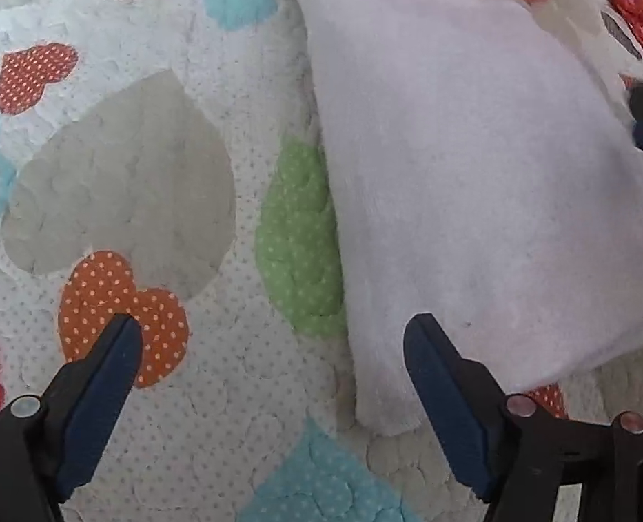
Give the depth of the surface at column 284, row 356 relative to the camera. (in centimeters) Answer: 16.3 centimeters
Give the depth of the surface at column 233, row 439 relative to the camera. (in centimeters) Answer: 14.7 centimeters
Give the depth of the surface at column 257, row 357 relative to the camera. (in centimeters) Answer: 16.1 centimeters
